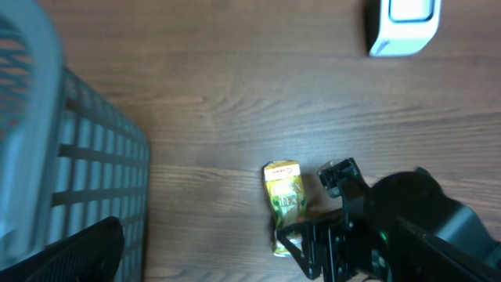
Input: Does the TCP fall short of the green packet after 400 mm along its heading?
Output: No
Input: Which way, and how far, should the hand shift sideways to be centered on the green packet? Answer in millimetres.
Output: 48 to the right
